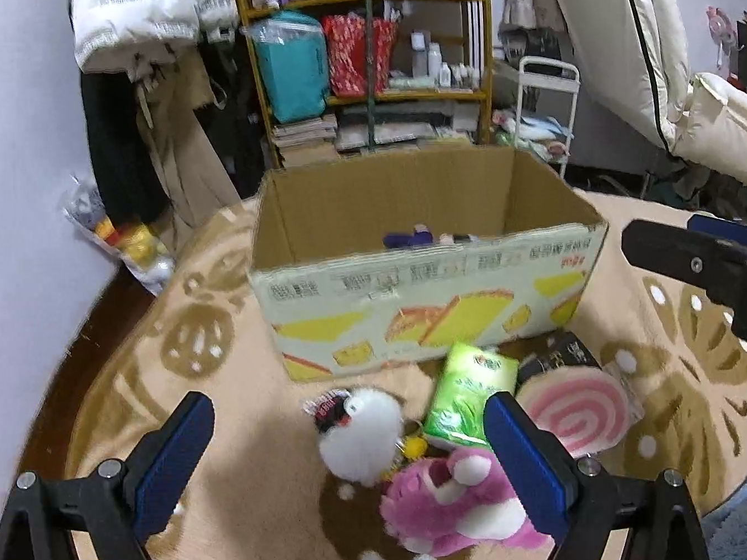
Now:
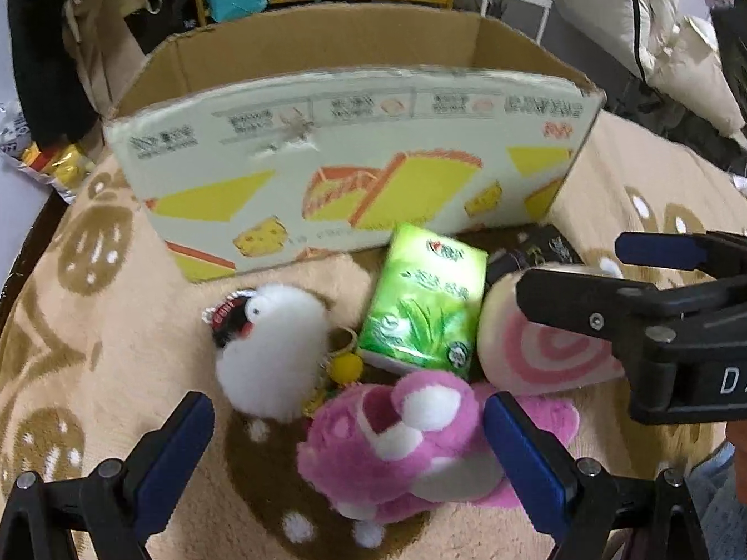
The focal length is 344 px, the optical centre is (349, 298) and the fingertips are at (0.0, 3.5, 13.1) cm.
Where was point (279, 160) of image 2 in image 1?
[373, 305]
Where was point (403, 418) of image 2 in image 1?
[453, 477]
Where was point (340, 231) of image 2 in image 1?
[412, 348]
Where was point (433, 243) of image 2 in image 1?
[478, 357]
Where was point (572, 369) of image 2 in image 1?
[575, 442]
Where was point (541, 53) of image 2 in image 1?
[562, 186]
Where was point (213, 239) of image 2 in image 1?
[318, 353]
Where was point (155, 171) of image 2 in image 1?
[285, 308]
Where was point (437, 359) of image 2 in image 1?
[479, 441]
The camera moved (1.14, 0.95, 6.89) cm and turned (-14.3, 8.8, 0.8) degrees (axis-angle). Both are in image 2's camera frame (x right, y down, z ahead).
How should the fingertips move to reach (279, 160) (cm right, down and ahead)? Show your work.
Same point in image 1: (373, 305)
Lens distortion: too large to triangulate
Depth ~ 13.1 cm
Right of the camera ~ -2.9 cm
Down from the camera ~ -5.7 cm
From the fingertips = (right, down, depth) - fingertips = (-2.9, -5.7, 13.1) - (0.0, 3.5, 13.1) = (-2.9, -9.2, 0.0) cm
Would the fingertips close on that exact spot? no
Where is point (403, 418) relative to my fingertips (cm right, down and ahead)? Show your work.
Same point in image 1: (453, 477)
Lens distortion: too large to triangulate
Depth ~ 10.8 cm
Right of the camera ~ 1.8 cm
Down from the camera ~ 4.0 cm
From the fingertips = (right, down, depth) - fingertips = (1.8, 4.0, 10.8) - (0.0, 3.5, 13.1) = (1.8, 0.5, -2.3) cm
Would the fingertips close on that exact spot? yes
